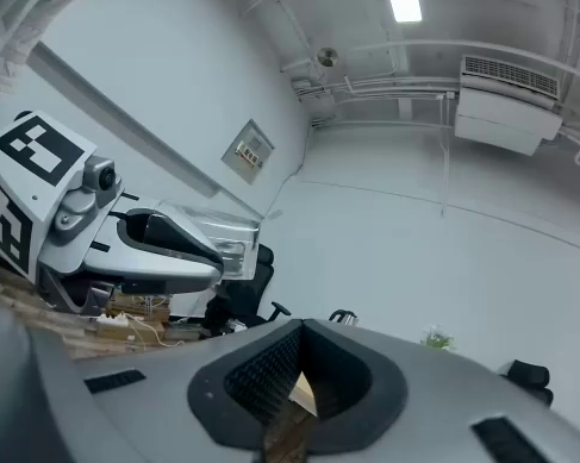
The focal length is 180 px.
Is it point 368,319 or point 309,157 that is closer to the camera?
point 368,319

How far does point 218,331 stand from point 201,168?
1329 millimetres

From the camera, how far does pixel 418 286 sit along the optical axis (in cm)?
116.0

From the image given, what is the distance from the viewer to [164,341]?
44.36 inches

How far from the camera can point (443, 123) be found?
1339mm

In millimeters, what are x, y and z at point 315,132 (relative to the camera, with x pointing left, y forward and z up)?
(-363, 2462, 1475)

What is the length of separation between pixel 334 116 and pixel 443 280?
7.382 ft

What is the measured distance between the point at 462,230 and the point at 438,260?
13.19 inches

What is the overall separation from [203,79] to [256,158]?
942 millimetres

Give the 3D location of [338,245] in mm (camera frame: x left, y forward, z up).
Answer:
(-462, 1656, -135)

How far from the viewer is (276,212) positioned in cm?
218.5

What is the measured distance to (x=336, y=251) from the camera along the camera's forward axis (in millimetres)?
1644

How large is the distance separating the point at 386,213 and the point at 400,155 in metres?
0.728

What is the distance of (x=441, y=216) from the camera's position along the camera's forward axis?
124.0 centimetres

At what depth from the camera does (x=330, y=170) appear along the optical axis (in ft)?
6.793

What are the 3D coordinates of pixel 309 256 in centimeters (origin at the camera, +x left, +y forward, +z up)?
(-19.0, 177.7, -25.1)

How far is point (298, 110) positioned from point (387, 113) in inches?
44.72

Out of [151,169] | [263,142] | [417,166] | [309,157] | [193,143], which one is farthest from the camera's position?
[309,157]

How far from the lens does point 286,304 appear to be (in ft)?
5.542

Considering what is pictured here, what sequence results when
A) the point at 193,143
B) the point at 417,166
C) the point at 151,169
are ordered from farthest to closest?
the point at 417,166, the point at 193,143, the point at 151,169

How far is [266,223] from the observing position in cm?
220.9

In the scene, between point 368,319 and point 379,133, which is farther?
point 379,133

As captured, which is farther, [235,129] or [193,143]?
[235,129]
